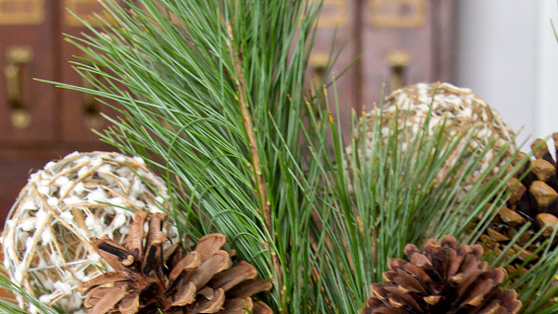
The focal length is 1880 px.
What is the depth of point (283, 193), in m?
0.856
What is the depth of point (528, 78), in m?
3.606
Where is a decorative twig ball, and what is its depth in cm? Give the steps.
Pixel: (76, 223)
Edge pixels: (15, 283), (141, 159)
Span in pixels = √((141 - 15)² + (283 - 159)²) = 177 px
Real span ≈ 8.1 cm
Distance from the camera = focal length × real span / span in pixels = 1880 × 8.1 / 177 = 86.0 cm
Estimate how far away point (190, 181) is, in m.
0.867
